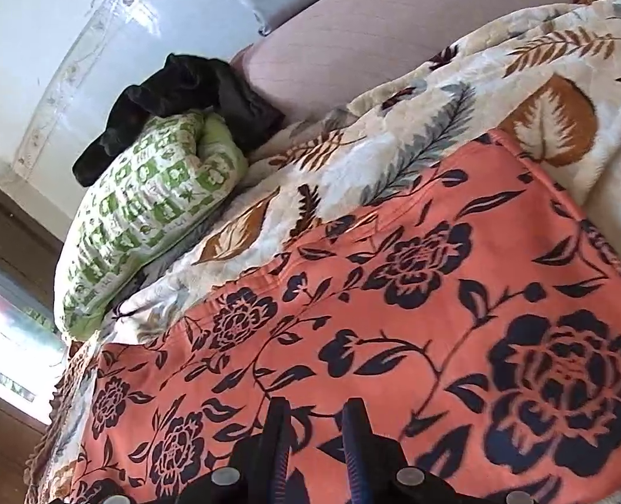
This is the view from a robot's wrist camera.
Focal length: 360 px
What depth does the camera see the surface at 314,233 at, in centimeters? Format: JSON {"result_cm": 32.4}
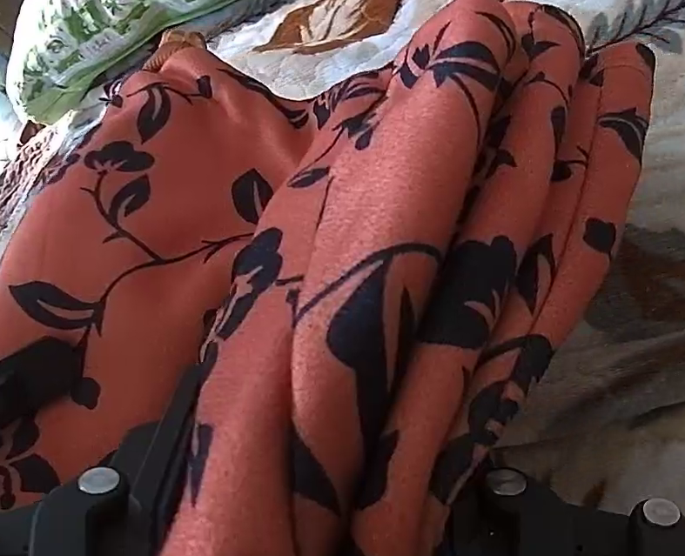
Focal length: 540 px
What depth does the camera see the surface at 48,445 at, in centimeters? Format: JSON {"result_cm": 15.0}
